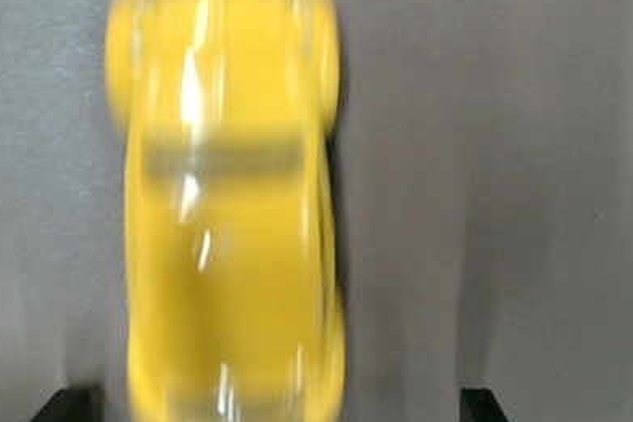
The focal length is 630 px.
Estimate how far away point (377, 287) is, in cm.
15.0
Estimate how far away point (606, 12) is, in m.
0.150
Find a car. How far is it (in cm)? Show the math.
Position in the image: (223, 49)
Edges: (124, 232), (333, 228)
Size in the image = sqrt((333 - 124)^2 + (232 - 228)^2) = 209 px
True size: about 4.2 cm
Depth = focal length * true size / size in the image = 630 * 4.2 / 209 = 12.7 cm
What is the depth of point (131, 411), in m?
0.146
